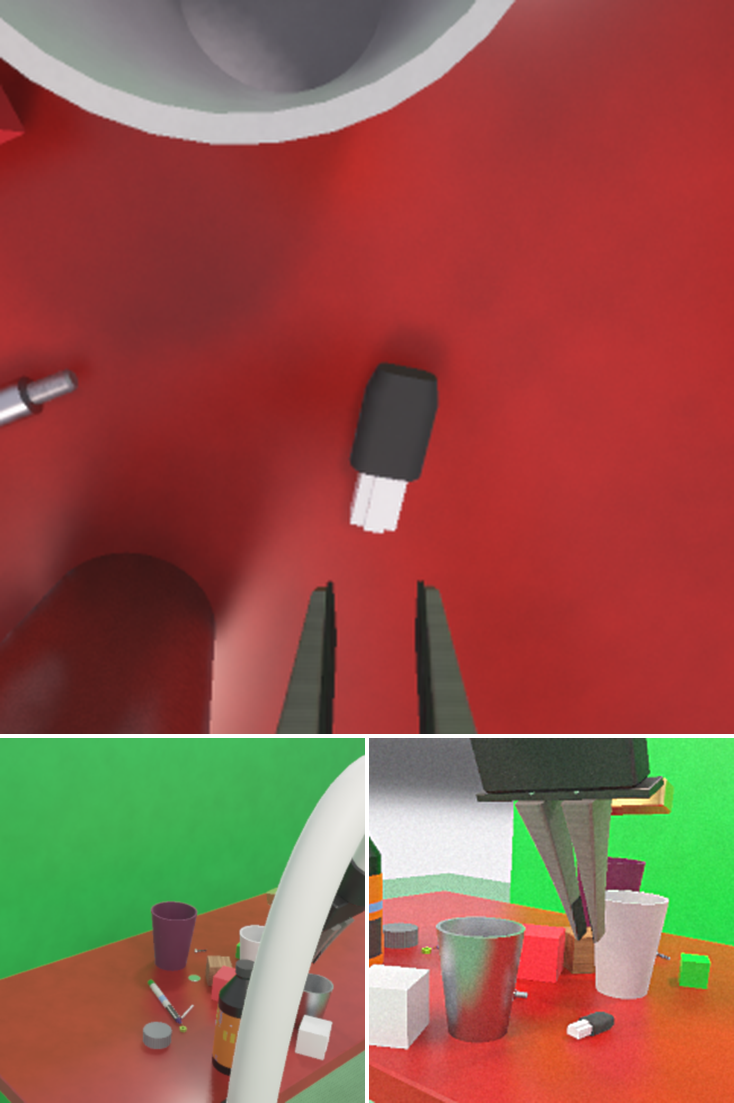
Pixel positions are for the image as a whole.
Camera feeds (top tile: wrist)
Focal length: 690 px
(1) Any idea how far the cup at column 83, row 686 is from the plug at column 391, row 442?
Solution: 8.0 centimetres
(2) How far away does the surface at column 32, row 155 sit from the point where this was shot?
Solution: 15.8 centimetres
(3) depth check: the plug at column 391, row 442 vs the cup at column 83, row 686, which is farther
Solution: the plug
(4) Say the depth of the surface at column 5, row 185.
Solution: 16.0 centimetres
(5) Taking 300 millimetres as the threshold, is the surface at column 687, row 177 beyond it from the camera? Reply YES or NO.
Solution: NO
